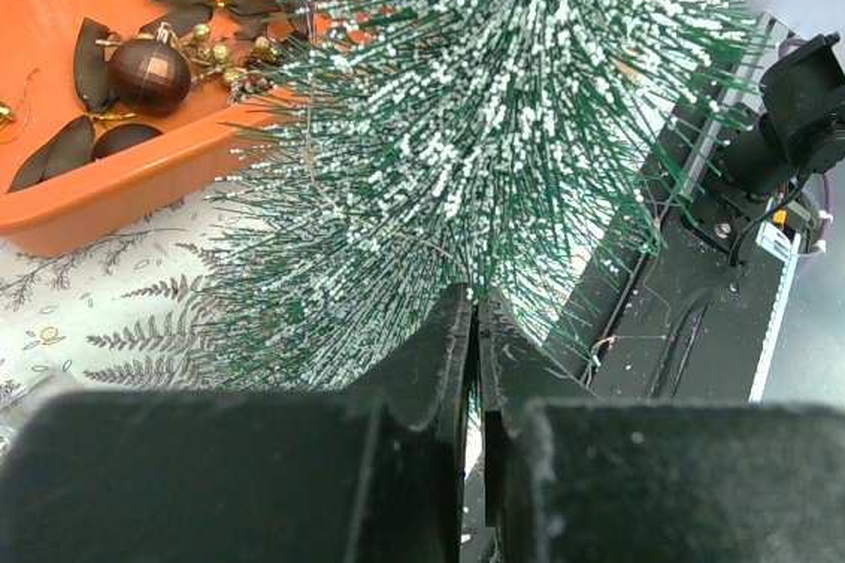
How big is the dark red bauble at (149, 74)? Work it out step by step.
Physical size ≈ 4.7 cm
Edge pixels: (128, 106), (169, 45)
Size in pixels = sqrt((169 - 128)^2 + (106 - 45)^2) = 73 px
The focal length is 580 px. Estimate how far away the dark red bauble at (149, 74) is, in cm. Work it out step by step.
Distance from the camera = focal length * physical size / size in pixels = 580 * 4.7 / 73 = 37.3 cm
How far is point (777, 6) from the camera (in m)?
0.752
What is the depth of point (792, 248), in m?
0.551
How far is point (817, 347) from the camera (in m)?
0.500
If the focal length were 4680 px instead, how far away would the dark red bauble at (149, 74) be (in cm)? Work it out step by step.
Distance from the camera = focal length * physical size / size in pixels = 4680 * 4.7 / 73 = 301.3 cm
